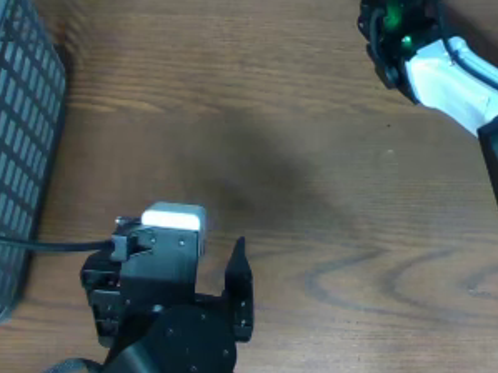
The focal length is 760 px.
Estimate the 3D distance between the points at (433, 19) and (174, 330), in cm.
48.2
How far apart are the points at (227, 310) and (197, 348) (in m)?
0.10
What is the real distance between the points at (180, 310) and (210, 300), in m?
0.09
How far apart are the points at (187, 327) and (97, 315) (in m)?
0.15
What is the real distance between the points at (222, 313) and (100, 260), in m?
0.10
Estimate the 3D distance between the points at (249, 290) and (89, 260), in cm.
12.3
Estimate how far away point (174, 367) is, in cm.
44.4
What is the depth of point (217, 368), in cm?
46.1
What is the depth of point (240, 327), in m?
0.61
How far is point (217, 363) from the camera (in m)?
0.46
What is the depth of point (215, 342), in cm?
47.4
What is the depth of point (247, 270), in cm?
59.2
